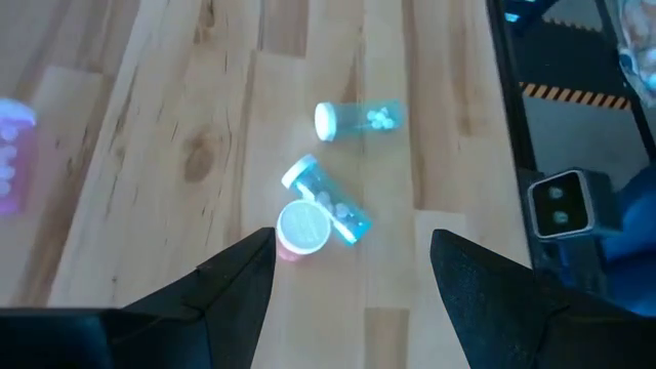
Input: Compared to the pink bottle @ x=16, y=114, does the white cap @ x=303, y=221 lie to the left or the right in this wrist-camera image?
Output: right
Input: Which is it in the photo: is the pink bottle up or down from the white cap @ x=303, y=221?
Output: up
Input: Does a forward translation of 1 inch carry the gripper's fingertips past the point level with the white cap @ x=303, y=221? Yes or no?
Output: no
